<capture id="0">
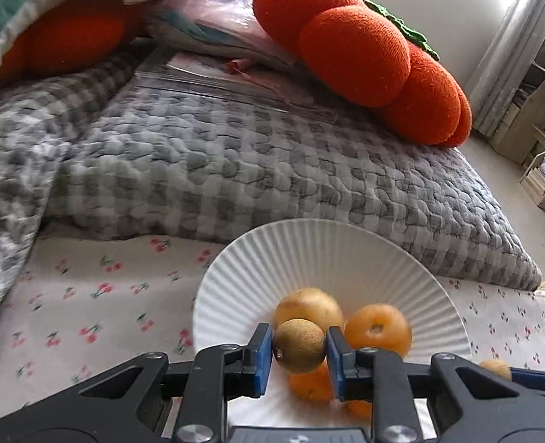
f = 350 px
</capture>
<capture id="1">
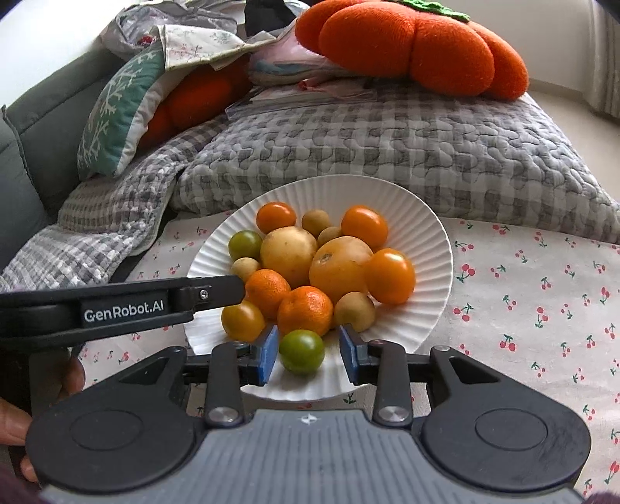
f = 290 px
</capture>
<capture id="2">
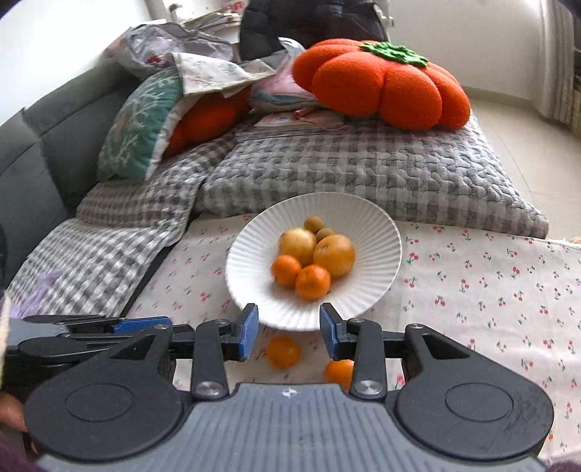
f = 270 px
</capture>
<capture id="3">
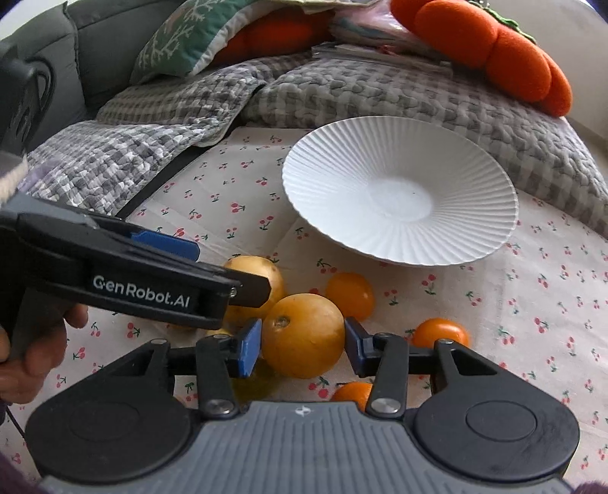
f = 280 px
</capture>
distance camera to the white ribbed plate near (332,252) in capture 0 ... 28.8 cm
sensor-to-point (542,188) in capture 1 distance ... 19.8 cm
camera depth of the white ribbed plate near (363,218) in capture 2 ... 34.1 cm
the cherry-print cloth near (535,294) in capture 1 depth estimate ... 17.9 cm
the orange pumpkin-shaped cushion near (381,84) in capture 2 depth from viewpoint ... 35.9 cm
